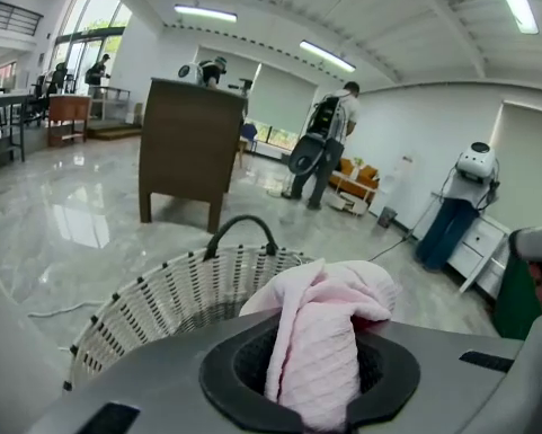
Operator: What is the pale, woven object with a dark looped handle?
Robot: A basket
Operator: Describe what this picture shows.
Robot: A gripper holds a pink cloth beside a woven basket in a bright room with a shiny floor, where several people stand among pieces of furniture.
Operator: Compute the depth of the spot at pixel (369, 83) in camera coordinates. Answer in inches. Leave out the unit.
Robot: 129.9
Operator: How much is the distance from the brown cabinet at (189, 151) to the spot at pixel (446, 257) in inches? Leave out the unit.
Robot: 90.5
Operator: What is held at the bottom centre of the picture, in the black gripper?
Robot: A pink cloth
Operator: Which one is farther, camera-wise: the spot at pixel (375, 262) or the brown cabinet at (189, 151)?
Robot: spot at pixel (375, 262)
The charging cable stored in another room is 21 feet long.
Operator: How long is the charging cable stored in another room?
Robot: 21 feet
